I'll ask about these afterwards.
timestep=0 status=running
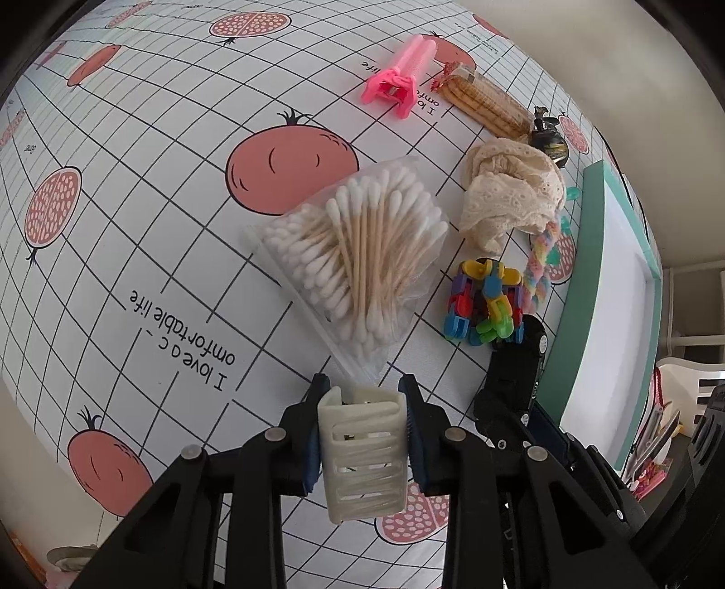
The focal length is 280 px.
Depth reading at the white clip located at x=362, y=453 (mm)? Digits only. 88
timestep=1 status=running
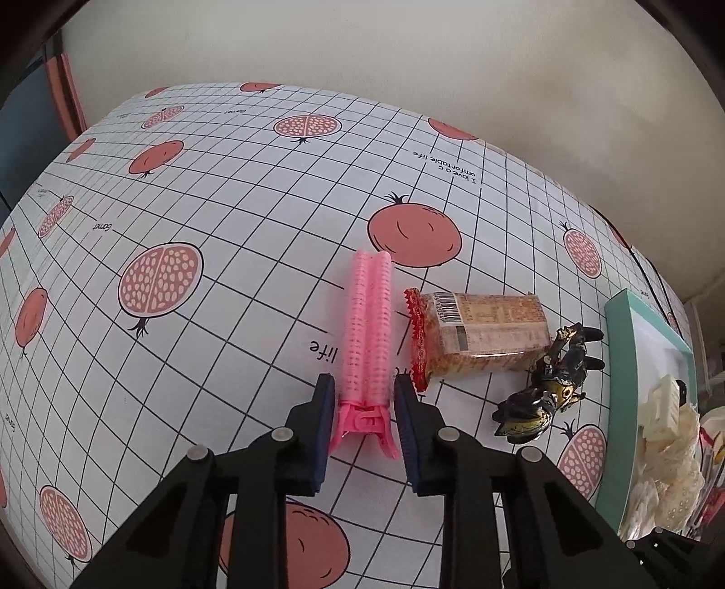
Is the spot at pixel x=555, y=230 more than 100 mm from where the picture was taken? Yes.
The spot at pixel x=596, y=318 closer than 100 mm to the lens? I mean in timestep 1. No.
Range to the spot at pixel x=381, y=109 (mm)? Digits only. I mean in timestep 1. 266
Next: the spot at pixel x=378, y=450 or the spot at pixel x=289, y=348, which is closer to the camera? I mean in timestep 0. spot at pixel x=378, y=450
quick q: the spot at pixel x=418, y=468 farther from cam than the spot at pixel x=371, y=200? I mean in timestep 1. No.
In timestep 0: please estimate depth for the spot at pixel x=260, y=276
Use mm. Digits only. 157
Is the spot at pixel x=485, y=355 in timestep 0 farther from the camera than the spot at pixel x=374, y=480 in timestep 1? Yes.
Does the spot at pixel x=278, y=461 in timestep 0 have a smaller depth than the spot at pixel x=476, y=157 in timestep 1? Yes.
